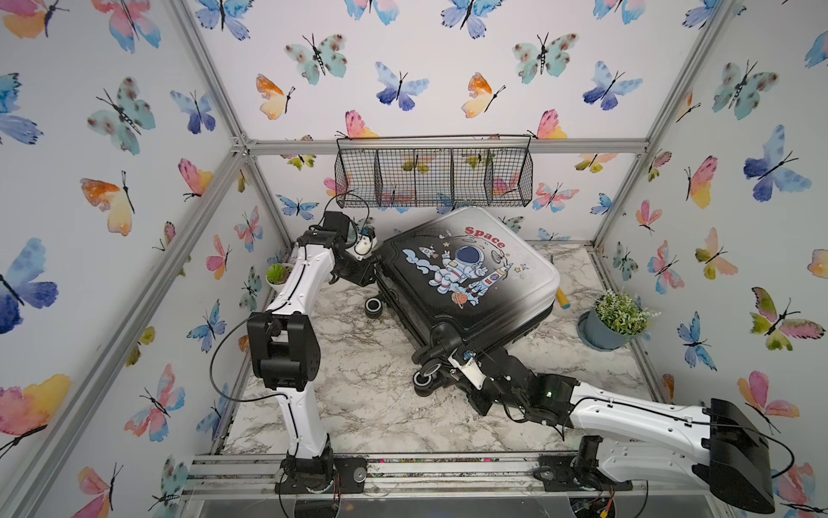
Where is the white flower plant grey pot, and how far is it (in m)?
(617, 317), 0.846 m
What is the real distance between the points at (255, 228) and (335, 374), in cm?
55.1
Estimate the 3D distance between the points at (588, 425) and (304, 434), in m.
0.504
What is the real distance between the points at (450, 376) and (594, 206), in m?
0.813
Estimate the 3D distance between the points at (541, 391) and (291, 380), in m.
0.433
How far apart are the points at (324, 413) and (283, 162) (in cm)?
74.8
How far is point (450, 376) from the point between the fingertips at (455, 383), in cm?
2.2
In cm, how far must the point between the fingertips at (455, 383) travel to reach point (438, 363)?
9.3
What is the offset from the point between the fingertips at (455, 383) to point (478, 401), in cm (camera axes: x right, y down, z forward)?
4.1, 0.5, -9.7
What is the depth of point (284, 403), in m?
0.565
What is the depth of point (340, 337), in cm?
98.7
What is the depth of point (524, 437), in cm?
81.1
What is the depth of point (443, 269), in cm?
85.2
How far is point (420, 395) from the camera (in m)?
0.866
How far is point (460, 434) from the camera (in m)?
0.817
